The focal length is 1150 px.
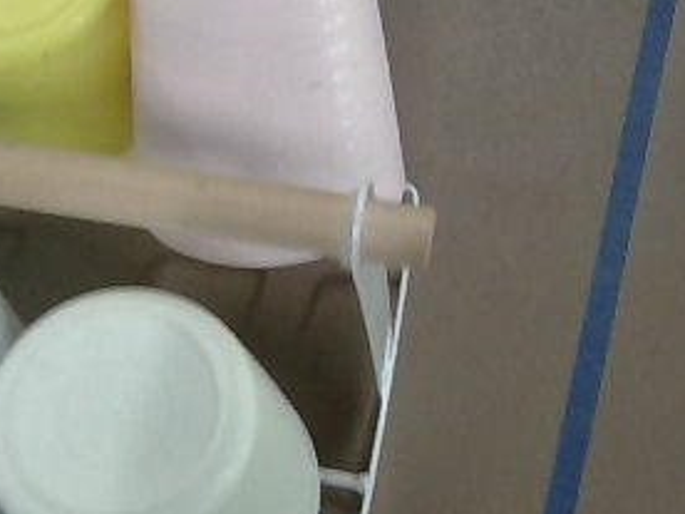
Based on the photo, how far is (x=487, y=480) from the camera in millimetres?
386

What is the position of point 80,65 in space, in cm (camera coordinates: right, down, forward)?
(-6.4, -4.7, 28.0)

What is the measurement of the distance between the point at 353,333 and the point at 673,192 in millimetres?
125

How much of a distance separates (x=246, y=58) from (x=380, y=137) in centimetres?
4.9

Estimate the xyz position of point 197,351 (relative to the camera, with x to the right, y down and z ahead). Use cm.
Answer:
(-3.0, 2.0, 24.2)

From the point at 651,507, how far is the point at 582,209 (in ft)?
0.341

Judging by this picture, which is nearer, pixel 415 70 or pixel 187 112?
pixel 187 112

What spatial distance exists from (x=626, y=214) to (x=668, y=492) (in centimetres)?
9.6

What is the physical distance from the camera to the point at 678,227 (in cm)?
40.4

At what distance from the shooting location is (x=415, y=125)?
420 millimetres

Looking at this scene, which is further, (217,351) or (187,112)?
(187,112)

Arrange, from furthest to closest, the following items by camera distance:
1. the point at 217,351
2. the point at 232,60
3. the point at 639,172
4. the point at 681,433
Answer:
1. the point at 639,172
2. the point at 681,433
3. the point at 232,60
4. the point at 217,351

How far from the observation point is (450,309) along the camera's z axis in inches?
15.80

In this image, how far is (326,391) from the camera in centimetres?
39.7

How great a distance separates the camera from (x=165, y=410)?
23.7 cm

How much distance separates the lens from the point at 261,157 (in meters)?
0.297

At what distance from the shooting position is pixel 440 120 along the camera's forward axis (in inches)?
16.53

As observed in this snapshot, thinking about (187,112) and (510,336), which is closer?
(187,112)

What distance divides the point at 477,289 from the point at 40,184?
0.202 m

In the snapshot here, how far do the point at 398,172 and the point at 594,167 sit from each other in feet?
0.375

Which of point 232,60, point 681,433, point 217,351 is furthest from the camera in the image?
point 681,433

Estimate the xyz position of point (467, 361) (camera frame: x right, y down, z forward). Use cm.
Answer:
(4.3, 3.6, 39.6)

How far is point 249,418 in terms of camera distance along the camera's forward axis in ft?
0.782
